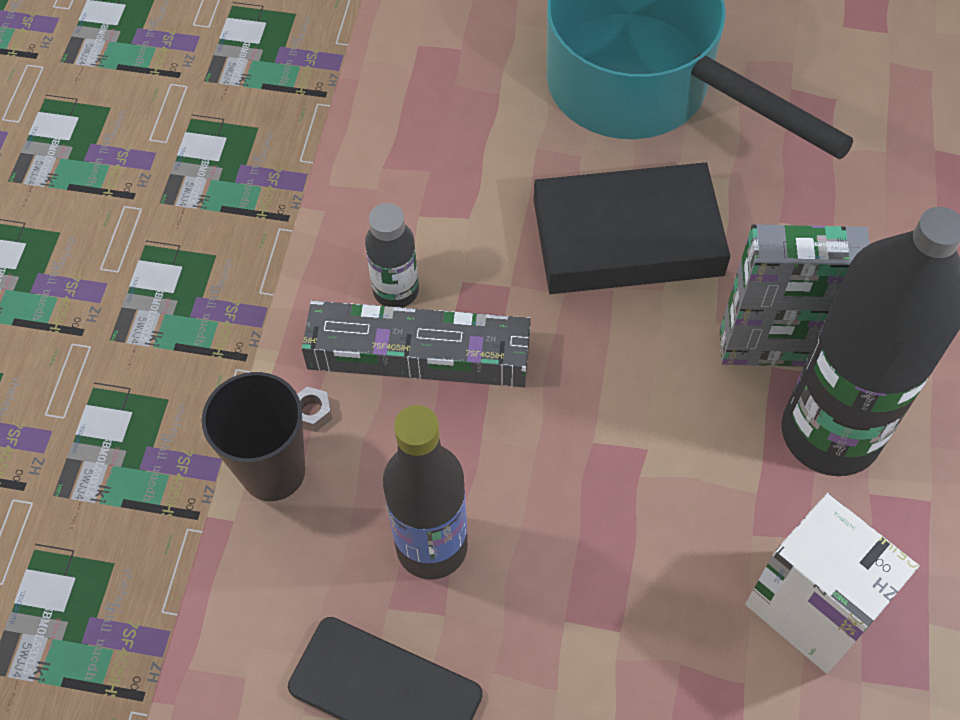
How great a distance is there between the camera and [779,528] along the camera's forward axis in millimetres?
1060

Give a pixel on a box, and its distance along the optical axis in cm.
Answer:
(829, 582), 90.7 cm

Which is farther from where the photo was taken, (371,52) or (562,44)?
(371,52)

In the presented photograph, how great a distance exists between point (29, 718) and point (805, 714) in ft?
3.69

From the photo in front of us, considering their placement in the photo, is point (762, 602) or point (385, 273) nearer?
point (762, 602)

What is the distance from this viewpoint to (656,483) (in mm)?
1081

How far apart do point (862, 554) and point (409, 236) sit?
1.494 feet

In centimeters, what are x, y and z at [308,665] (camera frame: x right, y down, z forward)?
(-13.5, 24.1, 100.1)

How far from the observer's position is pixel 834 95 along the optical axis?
128.0 centimetres

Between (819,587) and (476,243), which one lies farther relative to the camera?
(476,243)

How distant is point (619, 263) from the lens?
1.15 m

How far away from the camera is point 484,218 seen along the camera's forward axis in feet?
3.98

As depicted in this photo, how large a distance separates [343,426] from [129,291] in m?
1.01

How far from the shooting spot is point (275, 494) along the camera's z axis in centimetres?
106.0

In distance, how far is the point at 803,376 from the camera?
1.03m

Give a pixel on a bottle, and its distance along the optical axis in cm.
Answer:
[877, 346], 89.6 cm

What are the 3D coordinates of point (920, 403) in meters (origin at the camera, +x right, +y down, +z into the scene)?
(0.386, 0.038, 1.114)

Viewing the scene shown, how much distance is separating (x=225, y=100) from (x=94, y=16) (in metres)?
0.32

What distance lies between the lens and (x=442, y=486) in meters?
0.91
